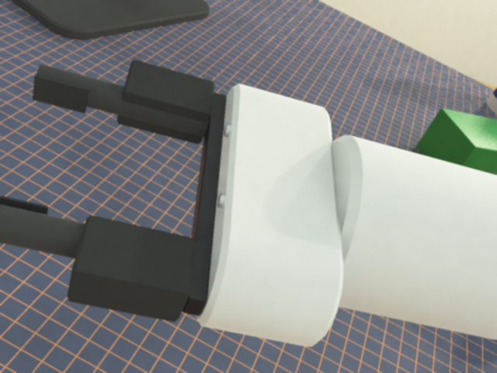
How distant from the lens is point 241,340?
345mm

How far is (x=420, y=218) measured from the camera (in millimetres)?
200

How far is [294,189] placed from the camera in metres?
0.20

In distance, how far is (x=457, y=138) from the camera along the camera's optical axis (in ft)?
1.90

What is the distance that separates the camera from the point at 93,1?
587mm

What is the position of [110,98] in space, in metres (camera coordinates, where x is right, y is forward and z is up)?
(-0.051, 0.227, 0.033)

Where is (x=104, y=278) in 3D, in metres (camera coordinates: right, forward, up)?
(-0.040, 0.171, -0.026)

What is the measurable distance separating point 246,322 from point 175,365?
0.481 ft

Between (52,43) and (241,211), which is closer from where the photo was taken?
(241,211)

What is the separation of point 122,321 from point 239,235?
0.17 metres

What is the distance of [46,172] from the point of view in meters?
0.39

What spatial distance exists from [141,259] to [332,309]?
0.06 meters

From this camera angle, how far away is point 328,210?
0.659ft

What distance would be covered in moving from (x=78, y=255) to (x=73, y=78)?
80 millimetres

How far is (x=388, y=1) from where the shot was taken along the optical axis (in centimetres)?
371.3

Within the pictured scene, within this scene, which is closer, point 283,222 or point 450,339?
point 283,222

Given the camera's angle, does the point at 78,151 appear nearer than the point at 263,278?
No
